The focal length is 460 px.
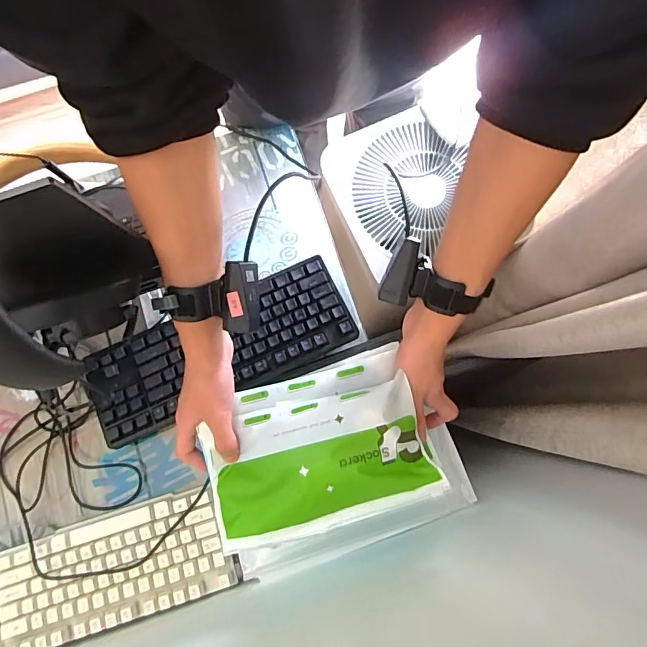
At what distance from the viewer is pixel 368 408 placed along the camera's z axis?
0.461m

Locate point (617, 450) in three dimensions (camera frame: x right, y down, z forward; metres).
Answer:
(0.324, 0.140, 0.503)

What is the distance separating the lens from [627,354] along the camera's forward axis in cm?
67.9

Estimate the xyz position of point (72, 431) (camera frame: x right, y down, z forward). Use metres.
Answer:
(-0.345, 0.148, 0.628)

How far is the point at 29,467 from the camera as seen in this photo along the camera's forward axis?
24.13 inches

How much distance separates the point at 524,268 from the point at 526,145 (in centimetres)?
35.1

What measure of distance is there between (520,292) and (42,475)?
73.3cm

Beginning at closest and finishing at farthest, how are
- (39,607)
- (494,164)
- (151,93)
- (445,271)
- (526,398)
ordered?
(151,93) < (494,164) < (445,271) < (39,607) < (526,398)

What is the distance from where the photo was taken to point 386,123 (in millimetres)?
714

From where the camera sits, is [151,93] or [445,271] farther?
[445,271]

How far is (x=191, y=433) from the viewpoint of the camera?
509 mm

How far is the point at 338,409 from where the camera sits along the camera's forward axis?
0.467m

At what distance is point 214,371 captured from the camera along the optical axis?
1.549 ft

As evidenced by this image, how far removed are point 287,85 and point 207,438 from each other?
0.354m

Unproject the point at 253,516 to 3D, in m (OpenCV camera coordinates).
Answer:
(-0.074, 0.203, 0.481)

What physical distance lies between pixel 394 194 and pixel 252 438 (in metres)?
0.418

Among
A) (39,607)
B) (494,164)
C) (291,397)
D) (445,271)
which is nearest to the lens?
(494,164)

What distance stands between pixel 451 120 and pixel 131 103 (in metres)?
0.494

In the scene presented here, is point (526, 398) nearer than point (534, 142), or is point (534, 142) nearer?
point (534, 142)

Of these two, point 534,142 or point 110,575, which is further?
point 110,575

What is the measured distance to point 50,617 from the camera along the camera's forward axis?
56.9 centimetres

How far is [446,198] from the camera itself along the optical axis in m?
0.681

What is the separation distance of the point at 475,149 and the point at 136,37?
0.879ft
